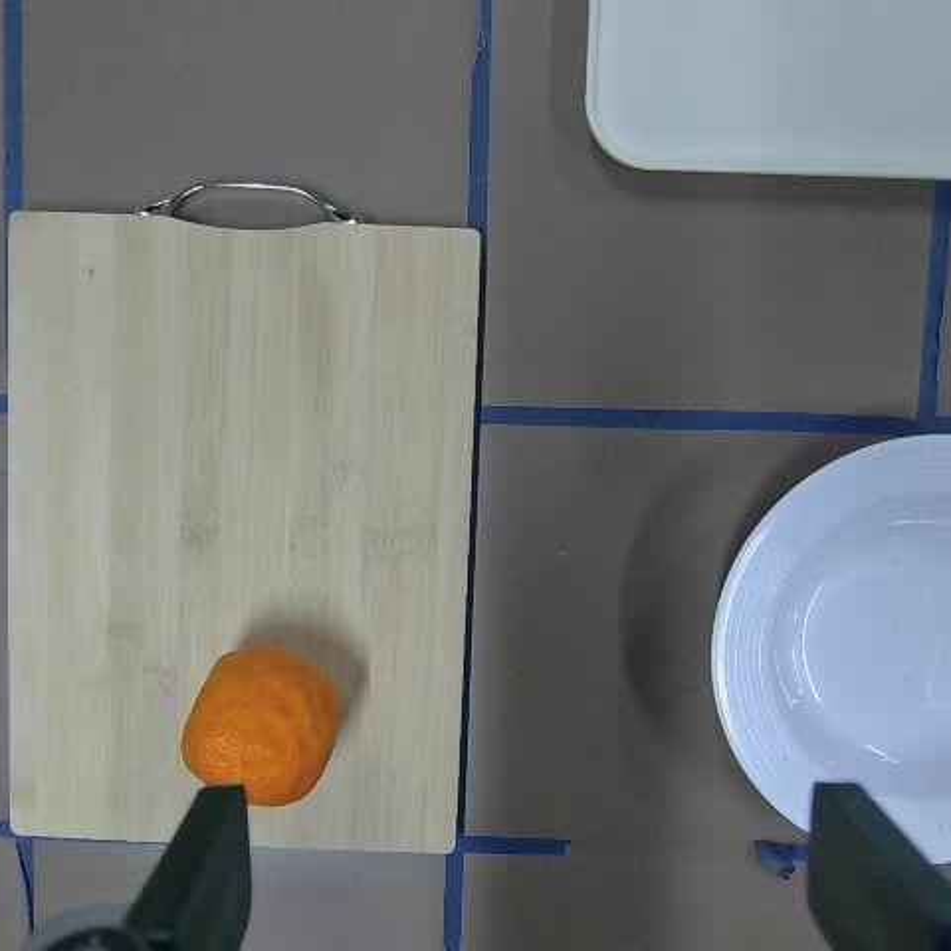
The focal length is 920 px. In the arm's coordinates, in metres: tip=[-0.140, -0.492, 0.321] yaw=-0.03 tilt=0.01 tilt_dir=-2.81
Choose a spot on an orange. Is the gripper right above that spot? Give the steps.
Orange: pixel (266, 718)
Spot straight below the gripper: (480, 517)
Error right in the picture: about -0.103 m
Error up in the picture: about -0.084 m
Picture right, in the arm's axes = (cos(yaw), sin(yaw)) = (cos(-0.03), sin(-0.03)) = (1.000, -0.030)
Picture up, in the arm's axes = (-sin(yaw), cos(yaw)) = (0.030, 1.000)
Move = error right * picture right + error up * picture up = -0.103 * (1.000, -0.030) + (-0.084) * (0.030, 1.000) = (-0.106, -0.081) m
Target = tip + move = (-0.140, -0.492) + (-0.106, -0.081) = (-0.246, -0.573) m
Distance to move = sqrt((-0.106)^2 + (-0.081)^2) = 0.133 m
Lined up (within 0.02 m)? 0.133 >= 0.02, so no
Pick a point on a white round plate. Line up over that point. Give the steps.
White round plate: pixel (894, 633)
Spot straight below the gripper: (480, 517)
Error right in the picture: about 0.222 m
Error up in the picture: about -0.063 m
Picture right, in the arm's axes = (cos(yaw), sin(yaw)) = (cos(-0.03), sin(-0.03)) = (1.000, -0.030)
Picture up, in the arm's axes = (-sin(yaw), cos(yaw)) = (0.030, 1.000)
Move = error right * picture right + error up * picture up = 0.222 * (1.000, -0.030) + (-0.063) * (0.030, 1.000) = (0.220, -0.070) m
Target = tip + move = (-0.140, -0.492) + (0.220, -0.070) = (0.080, -0.562) m
Distance to move = sqrt(0.220^2 + (-0.070)^2) = 0.231 m
Lined up before the move (within 0.02 m)? 0.231 >= 0.02, so no
